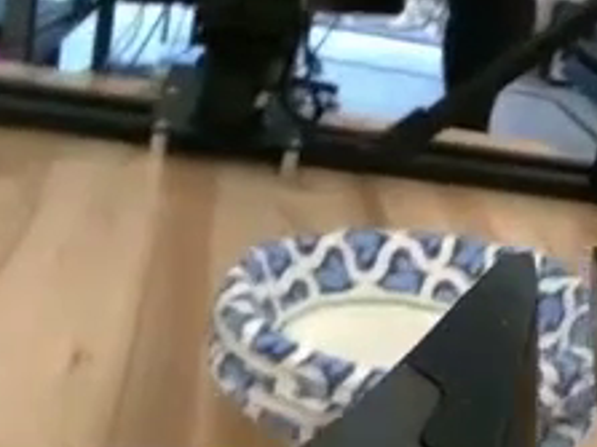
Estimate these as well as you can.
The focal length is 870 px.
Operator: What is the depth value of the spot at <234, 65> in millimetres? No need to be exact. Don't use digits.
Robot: Seven hundred thirty-nine millimetres
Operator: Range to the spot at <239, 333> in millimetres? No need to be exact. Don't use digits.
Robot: Three hundred sixty-five millimetres
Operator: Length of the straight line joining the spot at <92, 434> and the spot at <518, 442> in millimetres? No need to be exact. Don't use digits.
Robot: Three hundred sixty-four millimetres
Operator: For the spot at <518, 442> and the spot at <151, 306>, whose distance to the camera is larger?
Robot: The spot at <151, 306>
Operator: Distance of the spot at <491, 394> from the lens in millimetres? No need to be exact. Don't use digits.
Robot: Sixty-seven millimetres
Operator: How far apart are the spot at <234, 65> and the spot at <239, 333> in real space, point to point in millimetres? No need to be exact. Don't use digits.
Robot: Four hundred fifteen millimetres
